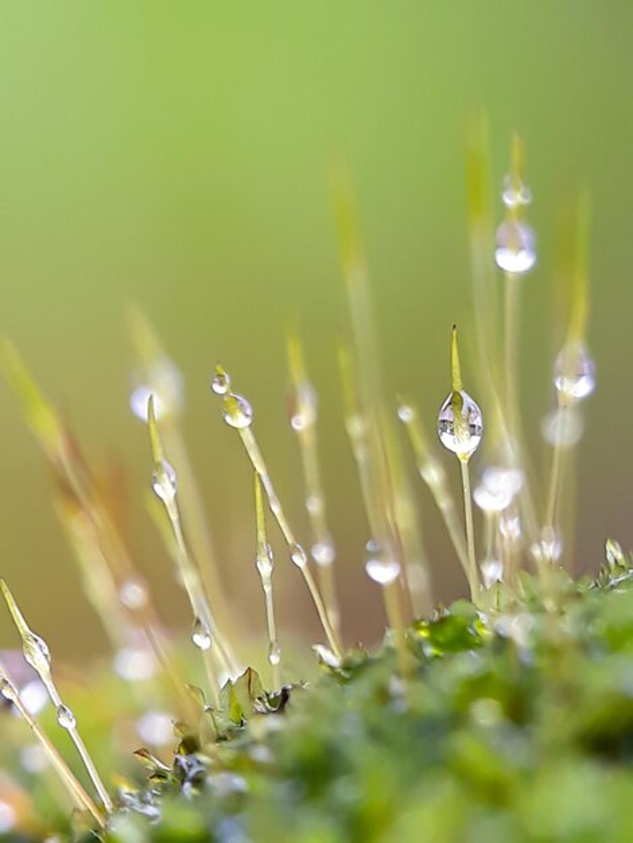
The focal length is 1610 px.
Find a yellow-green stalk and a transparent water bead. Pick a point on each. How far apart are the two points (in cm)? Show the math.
Yellow-green stalk: at (255, 455), depth ≈ 5.5 cm
Transparent water bead: at (455, 431), depth ≈ 5.5 cm
Gap across the image ≈ 0.7 cm
Depth gap = 5.5 - 5.5 = 0.0 cm
Total distance = √(gap across the image² + depth gap²) = √(0.7² + 0.0²) = 0.7 cm
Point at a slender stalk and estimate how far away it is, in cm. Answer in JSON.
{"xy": [313, 474], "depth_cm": 6.1}
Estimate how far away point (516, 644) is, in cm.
4.6
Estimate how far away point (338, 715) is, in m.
0.046
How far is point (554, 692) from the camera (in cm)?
4.4
